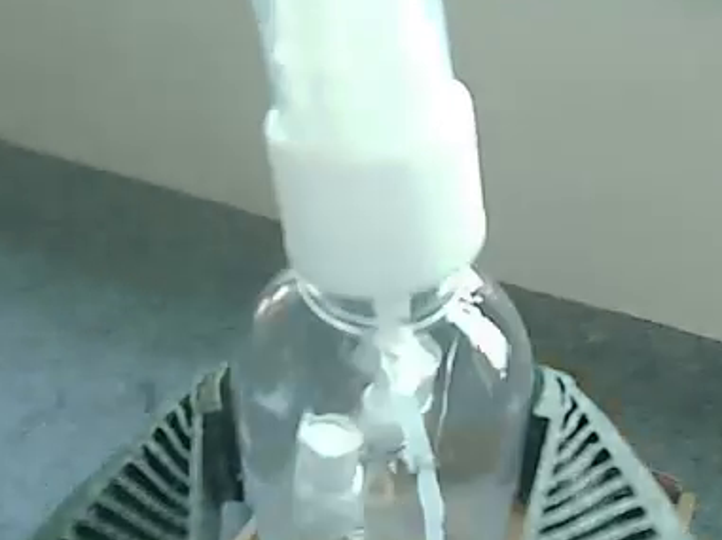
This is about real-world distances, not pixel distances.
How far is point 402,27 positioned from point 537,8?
398 mm

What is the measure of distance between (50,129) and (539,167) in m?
0.394

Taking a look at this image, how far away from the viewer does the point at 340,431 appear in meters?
0.109

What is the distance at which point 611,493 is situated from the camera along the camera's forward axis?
0.327 feet

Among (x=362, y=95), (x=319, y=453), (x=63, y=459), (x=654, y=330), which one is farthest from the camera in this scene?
(x=654, y=330)

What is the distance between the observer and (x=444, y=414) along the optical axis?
0.357ft

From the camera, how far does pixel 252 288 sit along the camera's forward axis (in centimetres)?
50.3

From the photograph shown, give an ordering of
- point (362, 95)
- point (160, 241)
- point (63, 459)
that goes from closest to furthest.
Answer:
point (362, 95), point (63, 459), point (160, 241)

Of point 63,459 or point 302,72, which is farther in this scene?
point 63,459

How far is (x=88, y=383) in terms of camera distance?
44.0 cm

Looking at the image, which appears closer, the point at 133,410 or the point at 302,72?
the point at 302,72

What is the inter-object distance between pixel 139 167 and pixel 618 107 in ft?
1.201

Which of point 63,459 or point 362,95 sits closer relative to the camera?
point 362,95

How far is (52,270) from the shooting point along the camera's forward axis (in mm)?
520

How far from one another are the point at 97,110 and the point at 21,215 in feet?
0.376

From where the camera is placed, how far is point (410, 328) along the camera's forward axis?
103 millimetres

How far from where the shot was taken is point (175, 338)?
1.534 feet

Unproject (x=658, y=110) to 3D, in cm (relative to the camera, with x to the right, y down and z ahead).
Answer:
(16.0, -8.6, 45.0)

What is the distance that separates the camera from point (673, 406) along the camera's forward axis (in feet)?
1.395

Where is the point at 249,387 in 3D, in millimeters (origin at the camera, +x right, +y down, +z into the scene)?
(-15, 15, 114)

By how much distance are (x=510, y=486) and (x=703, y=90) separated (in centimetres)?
37.3

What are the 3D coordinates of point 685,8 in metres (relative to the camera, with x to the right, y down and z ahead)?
(0.163, -0.131, 0.418)

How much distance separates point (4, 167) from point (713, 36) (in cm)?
47.6
